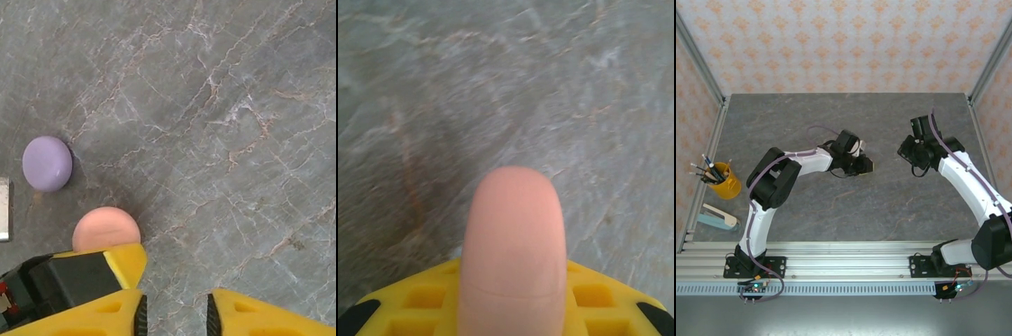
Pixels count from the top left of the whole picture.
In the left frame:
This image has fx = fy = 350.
### Do you know how far the fingertips are from the lilac round case at x=47, y=163? In cm, please. Reply in plain English.
The gap is 23.9 centimetres.

